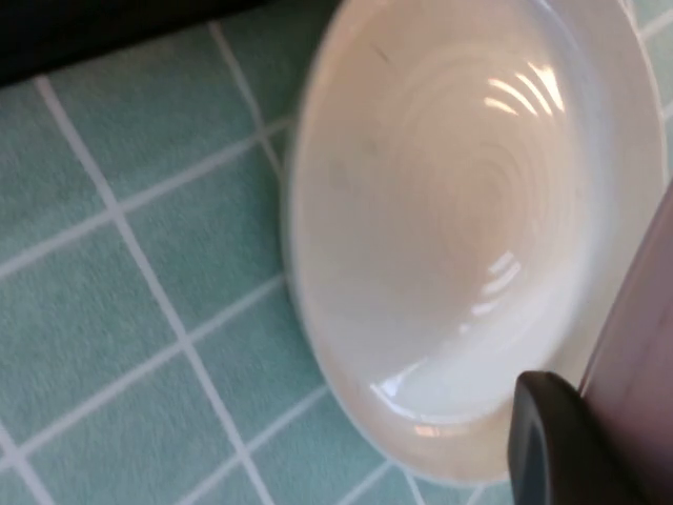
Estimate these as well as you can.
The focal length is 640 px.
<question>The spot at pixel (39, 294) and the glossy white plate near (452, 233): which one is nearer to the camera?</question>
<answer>the spot at pixel (39, 294)</answer>
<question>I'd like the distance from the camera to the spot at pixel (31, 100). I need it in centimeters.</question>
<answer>15.7 cm</answer>
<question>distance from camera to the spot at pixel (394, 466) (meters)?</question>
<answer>0.236 m</answer>
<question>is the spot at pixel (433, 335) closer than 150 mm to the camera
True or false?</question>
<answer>false</answer>
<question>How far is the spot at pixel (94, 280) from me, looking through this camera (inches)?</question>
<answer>6.6 in</answer>
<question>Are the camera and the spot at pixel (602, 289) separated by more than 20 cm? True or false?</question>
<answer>true</answer>
